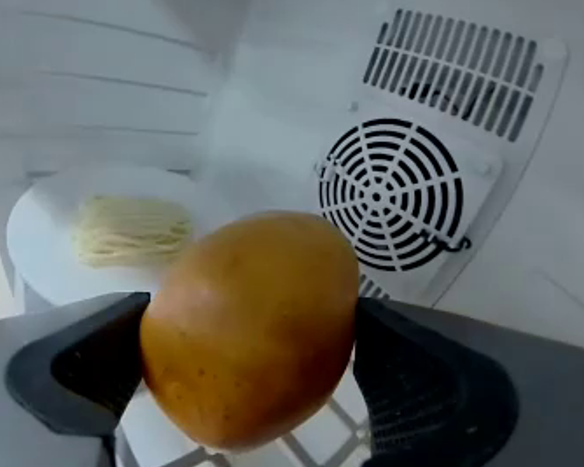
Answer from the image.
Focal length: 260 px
Guess how far the fan grille at (x=394, y=189) is from the lens. (Unit: cm)
Write None for anything that's not in the picture.
~12.8 cm
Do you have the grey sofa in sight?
No
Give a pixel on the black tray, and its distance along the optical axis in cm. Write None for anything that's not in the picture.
None
